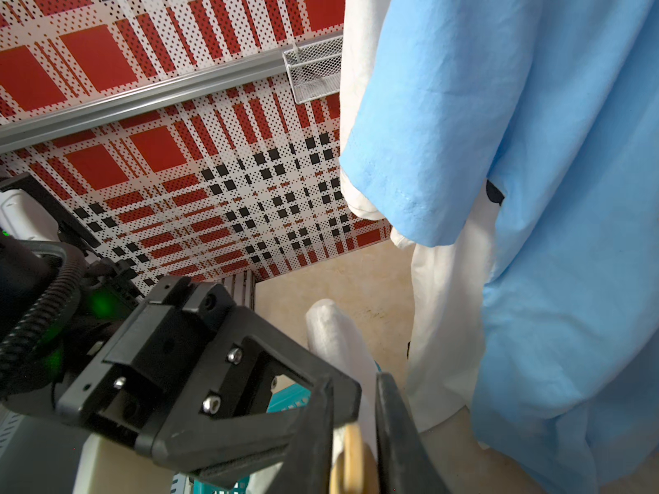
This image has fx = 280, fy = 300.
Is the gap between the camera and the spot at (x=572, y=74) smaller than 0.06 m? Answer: no
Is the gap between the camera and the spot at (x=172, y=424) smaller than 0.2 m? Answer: yes
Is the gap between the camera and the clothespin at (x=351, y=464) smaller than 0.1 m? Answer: yes
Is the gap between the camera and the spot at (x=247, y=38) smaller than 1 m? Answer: yes
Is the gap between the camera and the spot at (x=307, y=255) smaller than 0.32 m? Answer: no
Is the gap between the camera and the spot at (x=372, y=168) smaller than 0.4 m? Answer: yes
